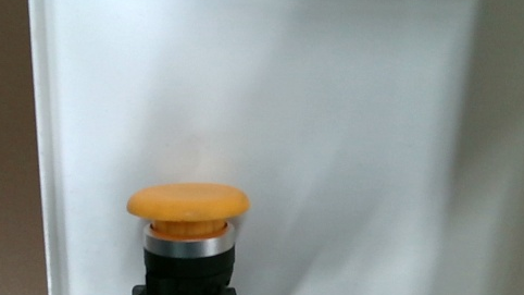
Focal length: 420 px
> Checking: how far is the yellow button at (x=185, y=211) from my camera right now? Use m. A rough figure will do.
0.14 m.
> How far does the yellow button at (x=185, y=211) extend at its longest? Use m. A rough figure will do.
0.04 m.
